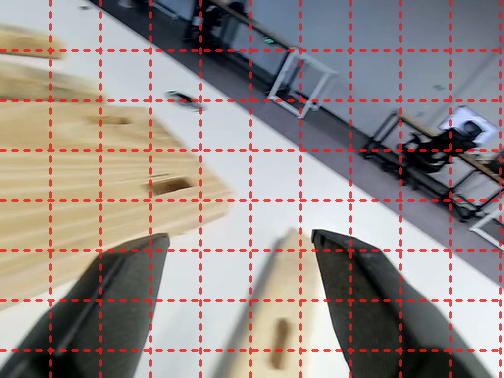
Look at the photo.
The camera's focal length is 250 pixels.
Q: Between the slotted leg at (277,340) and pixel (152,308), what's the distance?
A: About 3.0 inches.
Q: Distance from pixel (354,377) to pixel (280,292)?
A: About 3.7 inches.
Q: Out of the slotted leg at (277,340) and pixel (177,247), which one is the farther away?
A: Pixel (177,247).
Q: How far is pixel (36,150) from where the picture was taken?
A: About 6.3 inches.
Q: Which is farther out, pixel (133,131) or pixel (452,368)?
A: Pixel (133,131).
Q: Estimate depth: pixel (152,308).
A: About 3.4 inches.
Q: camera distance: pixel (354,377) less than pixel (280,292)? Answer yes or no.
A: Yes.
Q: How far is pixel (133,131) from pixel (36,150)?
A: About 2.9 inches.
